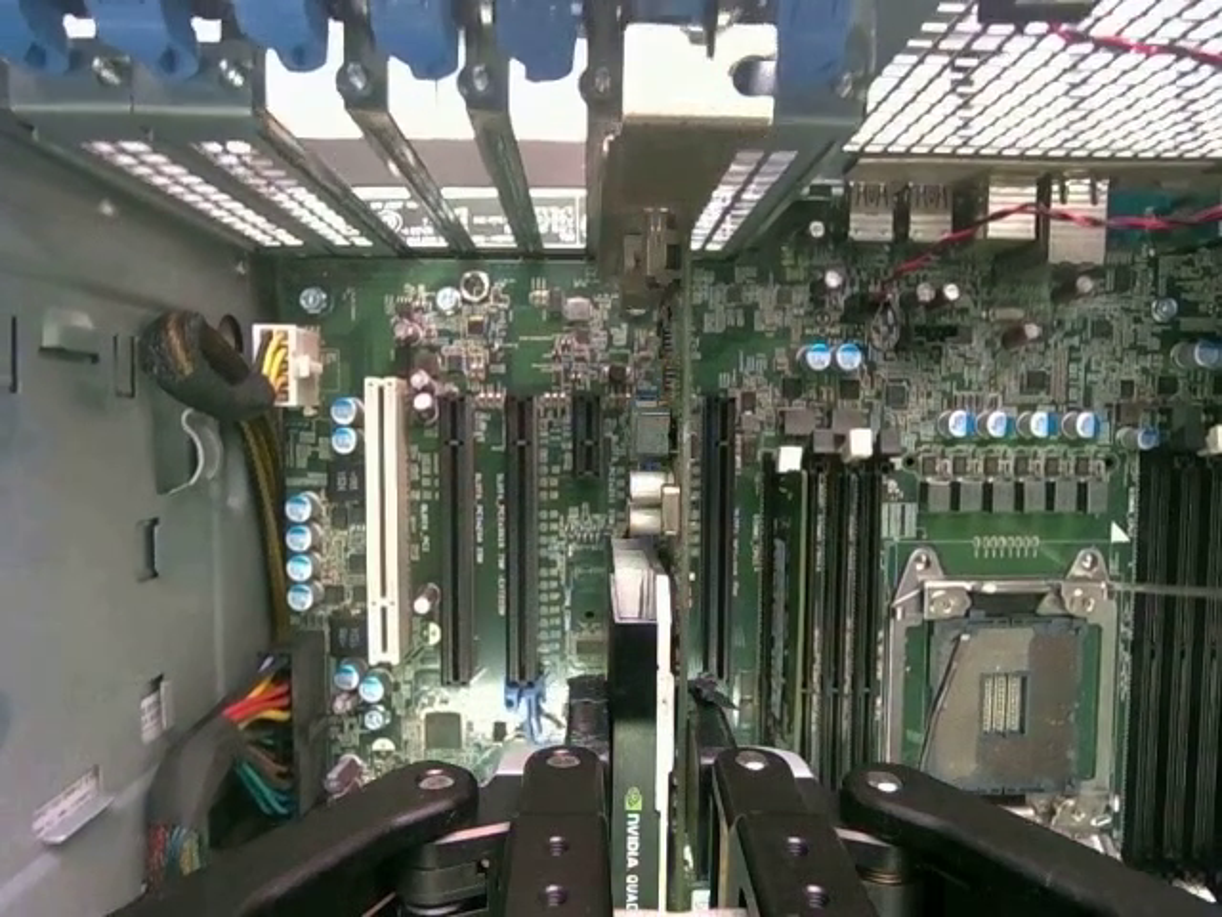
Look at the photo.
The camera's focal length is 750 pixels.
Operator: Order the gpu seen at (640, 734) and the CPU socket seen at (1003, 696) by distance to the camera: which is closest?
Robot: Should be the gpu.
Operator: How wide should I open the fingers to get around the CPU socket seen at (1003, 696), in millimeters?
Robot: 77 mm wide.
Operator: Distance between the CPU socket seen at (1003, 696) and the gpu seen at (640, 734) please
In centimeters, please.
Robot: I get 17.1 cm.
